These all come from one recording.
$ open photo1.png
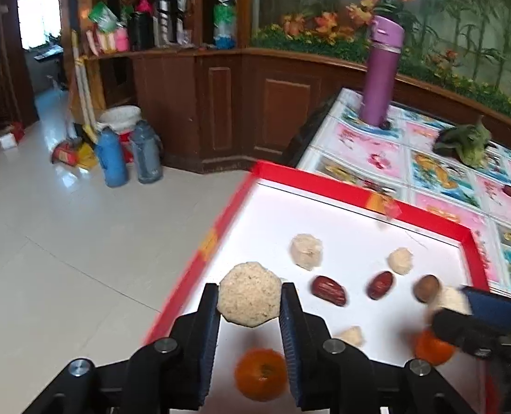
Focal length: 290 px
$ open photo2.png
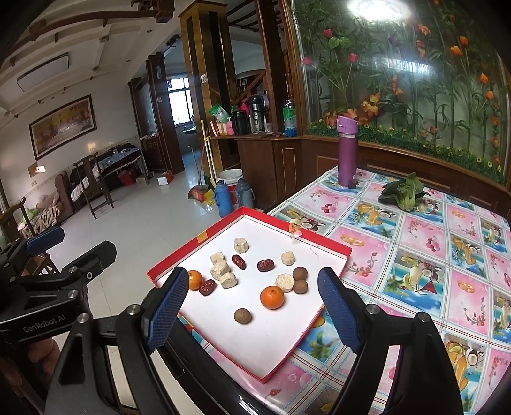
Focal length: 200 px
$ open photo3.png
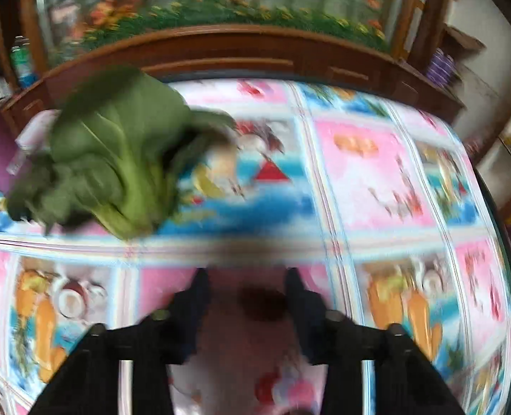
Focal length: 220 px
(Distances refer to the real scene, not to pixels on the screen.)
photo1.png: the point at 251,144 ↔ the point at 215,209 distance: 45.0 cm
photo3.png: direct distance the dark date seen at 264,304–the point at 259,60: 93.4 cm
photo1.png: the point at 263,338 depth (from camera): 17.9 cm
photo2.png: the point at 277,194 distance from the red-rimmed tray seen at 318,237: 139.7 cm
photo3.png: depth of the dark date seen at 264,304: 11.9 cm
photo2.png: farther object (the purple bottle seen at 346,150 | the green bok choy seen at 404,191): the purple bottle
